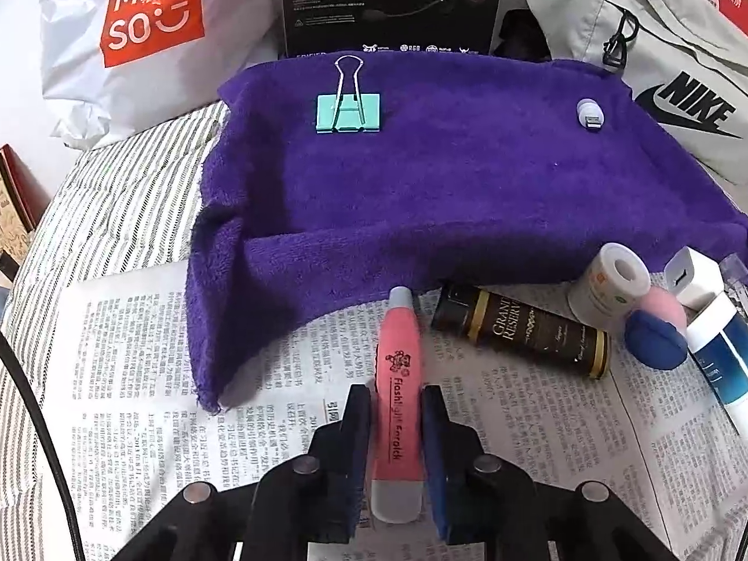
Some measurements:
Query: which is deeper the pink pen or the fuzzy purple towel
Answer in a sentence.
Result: The fuzzy purple towel is further.
